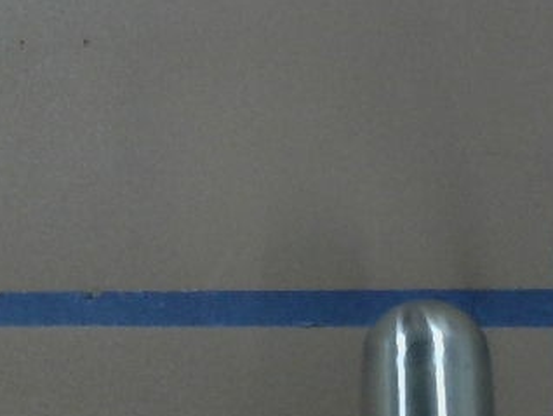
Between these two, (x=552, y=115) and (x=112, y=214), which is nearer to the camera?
(x=552, y=115)

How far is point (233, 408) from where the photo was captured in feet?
0.707

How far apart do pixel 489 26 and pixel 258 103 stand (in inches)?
2.70

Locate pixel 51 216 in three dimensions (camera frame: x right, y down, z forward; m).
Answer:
(-0.064, 0.003, 0.244)

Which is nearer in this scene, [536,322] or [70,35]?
[536,322]

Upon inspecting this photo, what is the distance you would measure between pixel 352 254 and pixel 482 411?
0.221 feet

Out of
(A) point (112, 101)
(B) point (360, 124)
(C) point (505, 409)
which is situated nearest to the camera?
(C) point (505, 409)

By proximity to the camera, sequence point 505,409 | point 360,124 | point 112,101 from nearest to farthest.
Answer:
point 505,409 → point 360,124 → point 112,101

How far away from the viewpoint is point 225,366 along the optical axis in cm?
21.9

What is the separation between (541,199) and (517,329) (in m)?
0.035

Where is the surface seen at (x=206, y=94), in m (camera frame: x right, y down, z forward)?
(-0.020, -0.033, 0.239)

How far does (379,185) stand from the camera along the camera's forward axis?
219 mm

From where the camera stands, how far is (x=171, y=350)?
224mm

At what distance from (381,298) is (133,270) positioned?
0.071 m

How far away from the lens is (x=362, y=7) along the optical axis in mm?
232

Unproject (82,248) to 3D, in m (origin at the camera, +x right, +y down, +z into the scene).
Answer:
(-0.055, 0.011, 0.239)

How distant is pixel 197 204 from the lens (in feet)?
0.761

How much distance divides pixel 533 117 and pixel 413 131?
0.033 metres

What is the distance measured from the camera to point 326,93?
0.229 m

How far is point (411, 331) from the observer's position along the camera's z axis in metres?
0.162

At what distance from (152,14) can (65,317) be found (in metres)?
0.093

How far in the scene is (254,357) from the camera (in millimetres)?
217

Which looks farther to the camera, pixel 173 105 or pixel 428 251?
pixel 173 105
